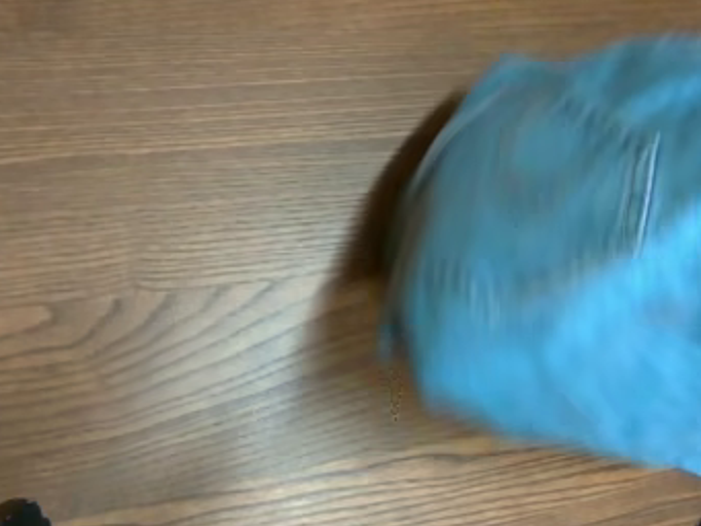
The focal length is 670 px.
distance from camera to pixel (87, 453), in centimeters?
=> The depth is 38.1 cm.
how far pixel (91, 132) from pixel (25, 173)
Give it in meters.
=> Roughly 0.046 m in a straight line.
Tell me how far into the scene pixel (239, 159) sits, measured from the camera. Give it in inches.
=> Its depth is about 17.5 in.
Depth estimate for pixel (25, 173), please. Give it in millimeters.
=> I'd say 409 mm.
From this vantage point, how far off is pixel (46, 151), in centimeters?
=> Estimated at 41.5 cm.
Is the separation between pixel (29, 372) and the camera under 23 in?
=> Yep
